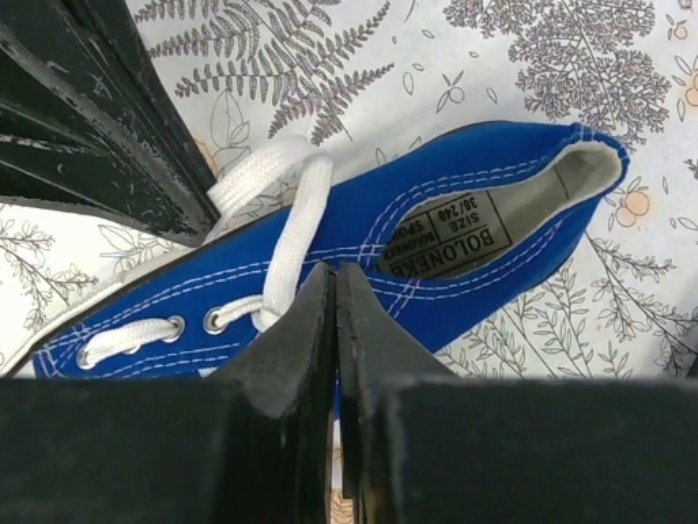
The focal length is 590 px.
- tool tip to the blue sneaker at pixel x=460, y=221 along axis: 5.7 cm
- side offset the blue sneaker at pixel x=460, y=221: right: 4.6 cm
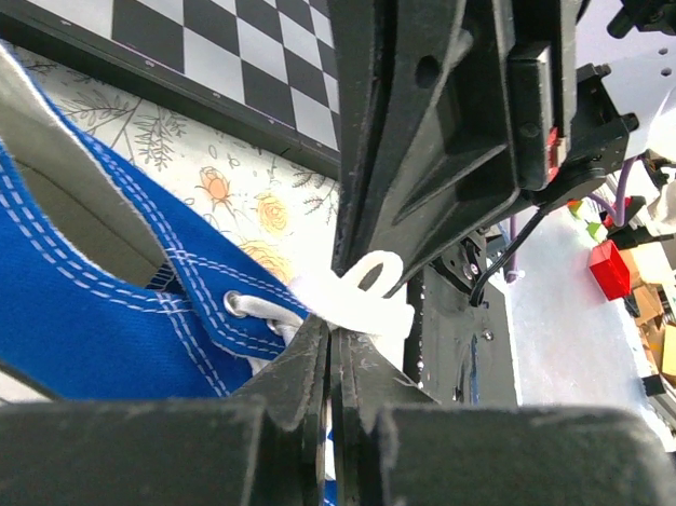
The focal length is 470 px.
- side offset the shoe at pixel x=62, y=279: left: 6.7 cm
